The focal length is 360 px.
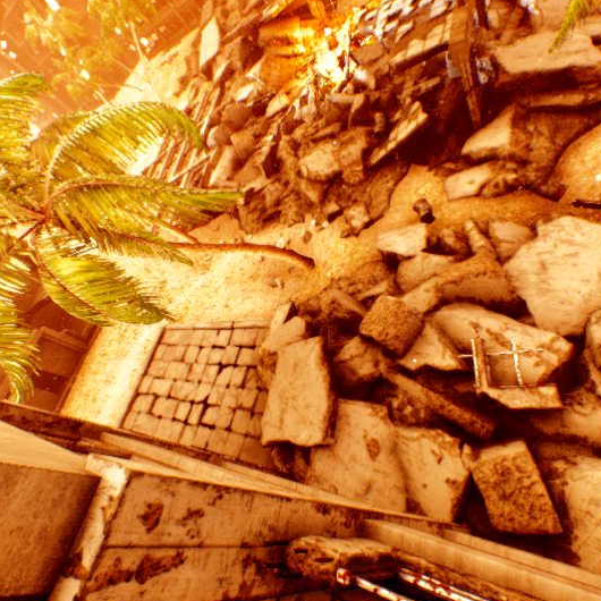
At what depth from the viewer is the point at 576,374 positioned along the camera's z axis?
750 cm

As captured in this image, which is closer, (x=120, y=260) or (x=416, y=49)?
(x=416, y=49)

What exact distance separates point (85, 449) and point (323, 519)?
3.33 m

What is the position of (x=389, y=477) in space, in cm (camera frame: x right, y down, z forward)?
(210, 419, 841)

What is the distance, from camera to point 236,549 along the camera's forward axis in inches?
82.2

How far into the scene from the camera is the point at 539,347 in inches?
297

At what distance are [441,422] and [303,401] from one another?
3.48 metres

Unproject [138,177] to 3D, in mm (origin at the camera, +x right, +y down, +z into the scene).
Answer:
(-4538, -3443, 10387)

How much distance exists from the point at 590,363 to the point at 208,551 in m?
8.30

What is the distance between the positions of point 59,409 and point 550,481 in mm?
24599

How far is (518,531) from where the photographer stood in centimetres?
610

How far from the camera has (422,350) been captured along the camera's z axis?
8604 millimetres

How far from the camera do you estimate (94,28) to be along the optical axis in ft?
207

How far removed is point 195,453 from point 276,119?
20679 mm

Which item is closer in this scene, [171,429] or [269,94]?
[171,429]

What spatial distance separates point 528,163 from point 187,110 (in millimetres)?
30531

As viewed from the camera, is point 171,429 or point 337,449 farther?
point 171,429

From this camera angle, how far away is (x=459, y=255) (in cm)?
1117

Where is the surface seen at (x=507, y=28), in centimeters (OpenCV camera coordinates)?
(804, -1053, 1423)

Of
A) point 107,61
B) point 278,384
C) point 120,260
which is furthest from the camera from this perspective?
point 107,61

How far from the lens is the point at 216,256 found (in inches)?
797

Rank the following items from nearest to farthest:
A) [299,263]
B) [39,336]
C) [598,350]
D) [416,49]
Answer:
[598,350] → [416,49] → [299,263] → [39,336]

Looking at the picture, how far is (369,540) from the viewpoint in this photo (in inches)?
119
